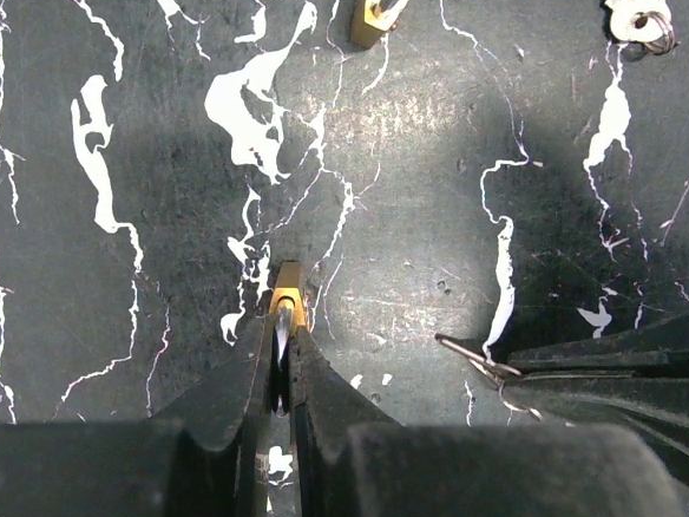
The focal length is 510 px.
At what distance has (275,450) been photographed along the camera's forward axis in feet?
0.644

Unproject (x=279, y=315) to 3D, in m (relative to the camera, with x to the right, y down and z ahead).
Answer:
(-0.019, 0.016, 0.145)

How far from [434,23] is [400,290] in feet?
0.300

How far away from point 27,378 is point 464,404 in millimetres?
167

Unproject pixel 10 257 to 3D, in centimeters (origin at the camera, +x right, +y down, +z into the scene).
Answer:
(-11.9, 0.0, 16.9)

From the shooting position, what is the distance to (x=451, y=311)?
19.4 cm

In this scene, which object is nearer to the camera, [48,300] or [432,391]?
[48,300]

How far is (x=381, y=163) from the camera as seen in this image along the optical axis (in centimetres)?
18.0

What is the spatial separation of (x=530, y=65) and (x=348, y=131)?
0.213 feet

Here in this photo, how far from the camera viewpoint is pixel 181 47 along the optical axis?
0.164m

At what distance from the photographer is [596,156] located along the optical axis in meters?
0.190

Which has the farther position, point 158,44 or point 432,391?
point 432,391

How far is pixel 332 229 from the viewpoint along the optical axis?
18.3 centimetres

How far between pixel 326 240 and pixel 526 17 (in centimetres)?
9.9

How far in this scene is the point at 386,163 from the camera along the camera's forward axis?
0.181 metres

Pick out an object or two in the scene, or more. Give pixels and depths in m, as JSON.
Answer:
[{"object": "small brass padlock", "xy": [287, 293], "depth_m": 0.152}]

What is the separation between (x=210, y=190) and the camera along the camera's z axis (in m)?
0.174
